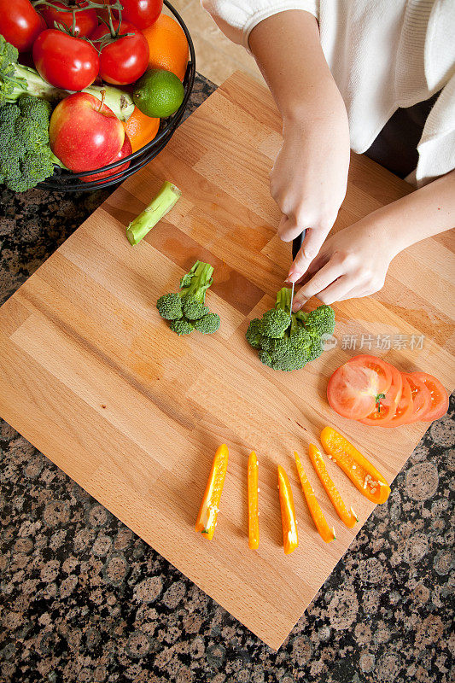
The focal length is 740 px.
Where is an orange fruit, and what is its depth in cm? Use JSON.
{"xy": [167, 46], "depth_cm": 70.6}
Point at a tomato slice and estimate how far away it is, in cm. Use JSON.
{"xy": [358, 386], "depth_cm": 71.9}
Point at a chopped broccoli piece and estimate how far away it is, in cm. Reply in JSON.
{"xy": [292, 336], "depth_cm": 73.3}
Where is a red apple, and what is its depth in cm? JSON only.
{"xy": [84, 132], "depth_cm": 65.2}
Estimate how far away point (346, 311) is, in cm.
76.8
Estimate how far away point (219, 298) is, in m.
0.766
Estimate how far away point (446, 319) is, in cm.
76.4
